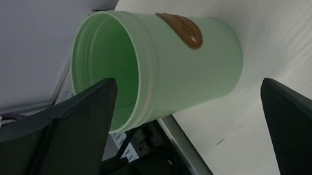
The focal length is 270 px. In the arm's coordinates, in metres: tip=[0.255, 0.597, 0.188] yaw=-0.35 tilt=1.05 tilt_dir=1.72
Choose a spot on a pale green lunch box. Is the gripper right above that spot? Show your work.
Pale green lunch box: pixel (168, 64)
Where the gripper would land: (293, 65)
Offset right in the image ≈ -0.063 m
Offset up in the image ≈ 0.006 m
Image right, in the arm's axes = (cos(yaw), sin(yaw)) = (cos(-0.35), sin(-0.35)) = (0.939, -0.343)
Image up, in the arm's axes = (-sin(yaw), cos(yaw)) = (0.343, 0.939)
Move = offset right × image right + offset up × image up = -0.063 × (0.939, -0.343) + 0.006 × (0.343, 0.939) = (-0.057, 0.027) m
Target = tip + move = (0.255, 0.597) + (-0.057, 0.027) = (0.198, 0.624) m
Distance to move = √((-0.057)² + 0.027²) = 0.063 m
Lined up (within 0.02 m)? 0.063 ≥ 0.02, so no
